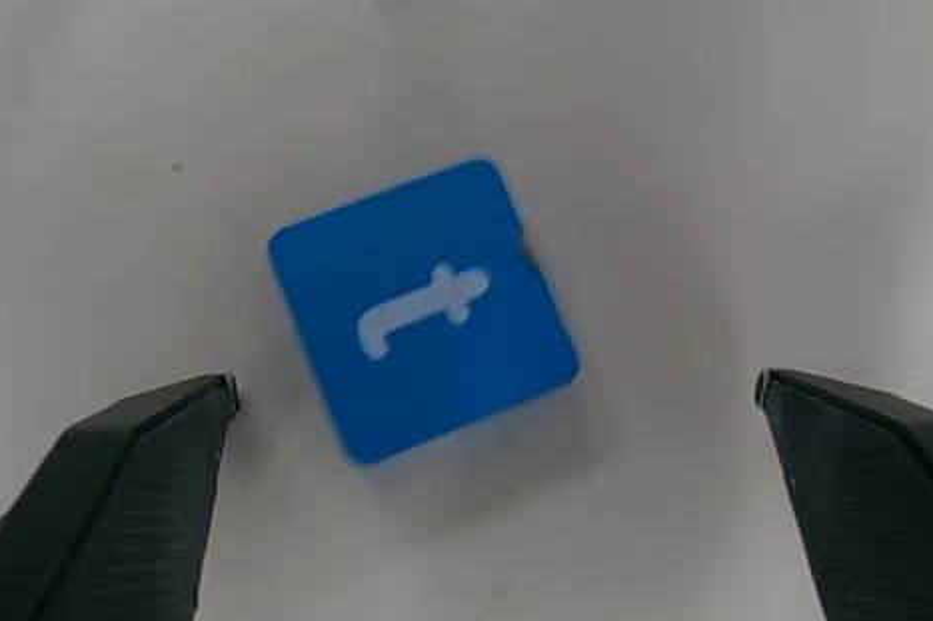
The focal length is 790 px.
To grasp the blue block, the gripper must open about three centimetres.
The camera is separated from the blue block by ten centimetres.
